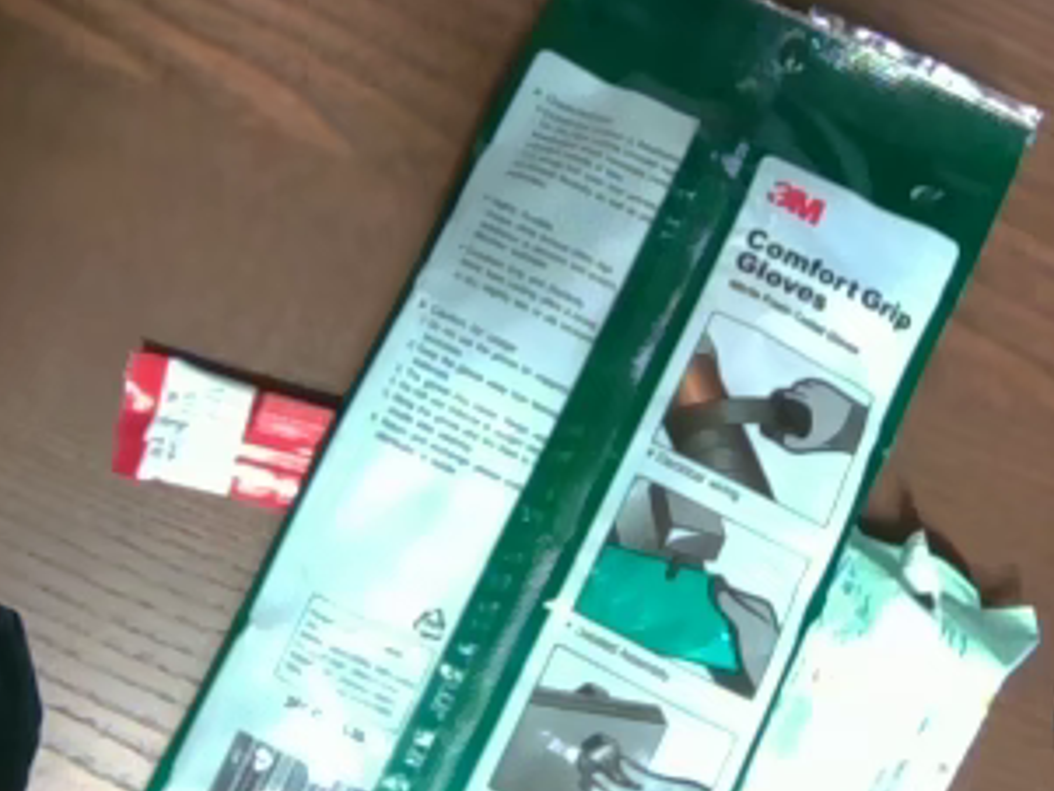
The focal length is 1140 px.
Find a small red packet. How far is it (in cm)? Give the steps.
Location: (225, 428)
Edges: (121, 407), (314, 455)
Span in pixels = √((314 - 121)² + (455 - 407)²) = 199 px
Physical span ≈ 5.3 cm
Distance from the camera = focal length · physical span / span in pixels = 1140 · 5.3 / 199 = 30.4 cm
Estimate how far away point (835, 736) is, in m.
0.291
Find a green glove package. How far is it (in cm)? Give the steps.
Location: (481, 708)
Edges: (352, 397), (812, 627)
Span in pixels = √((812 - 352)² + (627 - 397)²) = 514 px
Physical span ≈ 13.2 cm
Distance from the camera = focal length · physical span / span in pixels = 1140 · 13.2 / 514 = 29.3 cm
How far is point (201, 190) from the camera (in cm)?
31.5
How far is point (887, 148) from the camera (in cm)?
31.3
